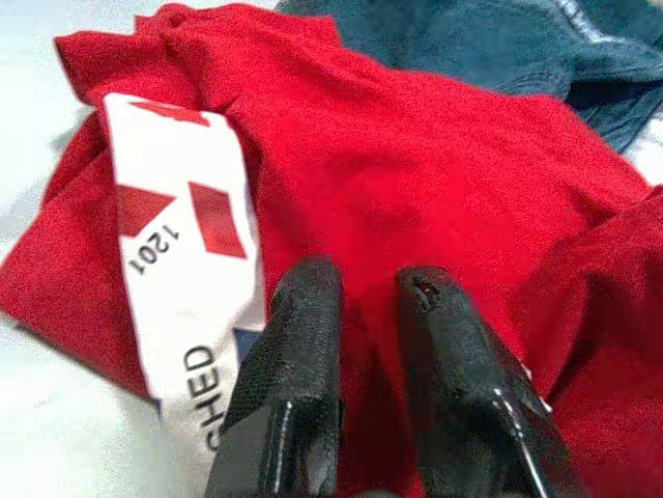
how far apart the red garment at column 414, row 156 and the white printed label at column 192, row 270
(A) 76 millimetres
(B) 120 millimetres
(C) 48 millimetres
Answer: (A)
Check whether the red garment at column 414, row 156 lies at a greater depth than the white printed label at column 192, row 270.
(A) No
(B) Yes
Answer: (B)
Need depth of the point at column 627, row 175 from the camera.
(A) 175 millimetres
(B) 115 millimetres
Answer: (A)
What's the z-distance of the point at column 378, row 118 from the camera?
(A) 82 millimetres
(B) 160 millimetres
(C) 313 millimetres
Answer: (B)
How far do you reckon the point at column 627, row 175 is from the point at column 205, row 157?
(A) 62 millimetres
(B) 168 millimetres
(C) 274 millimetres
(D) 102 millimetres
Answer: (B)
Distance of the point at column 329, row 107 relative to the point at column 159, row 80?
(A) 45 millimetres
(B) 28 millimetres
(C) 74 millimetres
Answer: (C)
